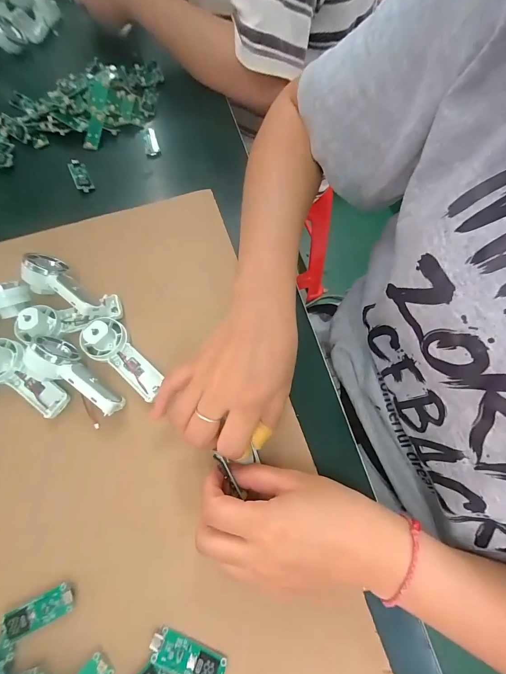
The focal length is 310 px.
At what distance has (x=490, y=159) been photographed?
0.531 feet

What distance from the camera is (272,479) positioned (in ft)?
0.678

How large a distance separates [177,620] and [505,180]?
0.332m

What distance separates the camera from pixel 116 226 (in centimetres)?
33.3

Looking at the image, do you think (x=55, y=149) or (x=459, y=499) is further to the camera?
(x=55, y=149)

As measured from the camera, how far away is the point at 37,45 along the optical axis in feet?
1.590

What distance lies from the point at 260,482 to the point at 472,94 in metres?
0.263

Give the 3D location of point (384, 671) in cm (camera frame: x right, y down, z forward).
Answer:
(8.6, 22.0, 19.4)

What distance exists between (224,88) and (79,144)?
203 millimetres

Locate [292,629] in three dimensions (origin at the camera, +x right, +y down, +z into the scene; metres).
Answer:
(0.027, 0.206, 0.208)

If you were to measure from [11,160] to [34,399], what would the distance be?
1.044 ft

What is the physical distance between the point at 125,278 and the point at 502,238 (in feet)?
1.000

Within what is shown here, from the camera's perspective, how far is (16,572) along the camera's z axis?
212 millimetres

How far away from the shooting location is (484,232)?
0.167 metres

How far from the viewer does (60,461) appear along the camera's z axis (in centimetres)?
24.5

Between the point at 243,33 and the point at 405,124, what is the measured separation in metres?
0.262

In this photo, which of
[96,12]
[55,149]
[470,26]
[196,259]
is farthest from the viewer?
[96,12]

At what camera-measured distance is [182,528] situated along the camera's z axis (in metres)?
0.221

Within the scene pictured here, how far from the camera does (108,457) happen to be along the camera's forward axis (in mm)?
247

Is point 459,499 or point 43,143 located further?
point 43,143

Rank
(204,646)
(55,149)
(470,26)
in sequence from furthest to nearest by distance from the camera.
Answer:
1. (55,149)
2. (204,646)
3. (470,26)

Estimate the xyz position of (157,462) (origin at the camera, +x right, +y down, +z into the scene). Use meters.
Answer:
(-0.079, 0.105, 0.246)

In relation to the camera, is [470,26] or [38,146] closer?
[470,26]
